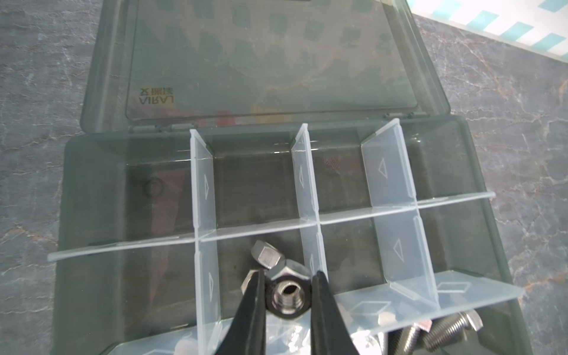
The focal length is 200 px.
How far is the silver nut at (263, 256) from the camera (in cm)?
16.2
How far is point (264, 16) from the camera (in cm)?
21.2
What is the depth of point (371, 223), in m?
0.188
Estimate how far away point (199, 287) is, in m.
0.108
